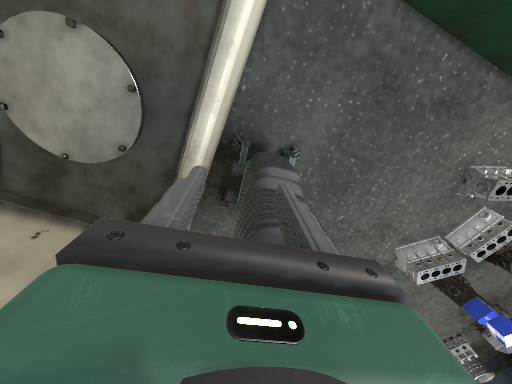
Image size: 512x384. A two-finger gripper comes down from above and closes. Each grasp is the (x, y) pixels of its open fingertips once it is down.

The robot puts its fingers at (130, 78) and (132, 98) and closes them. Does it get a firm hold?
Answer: Yes

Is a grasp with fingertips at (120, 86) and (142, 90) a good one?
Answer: Yes

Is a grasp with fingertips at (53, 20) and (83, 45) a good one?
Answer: No

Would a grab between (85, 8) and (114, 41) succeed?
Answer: No

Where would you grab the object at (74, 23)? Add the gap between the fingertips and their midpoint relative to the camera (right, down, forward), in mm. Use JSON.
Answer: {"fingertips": [[62, 16], [82, 32]], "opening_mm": 36, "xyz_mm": [-357, -326, 385]}

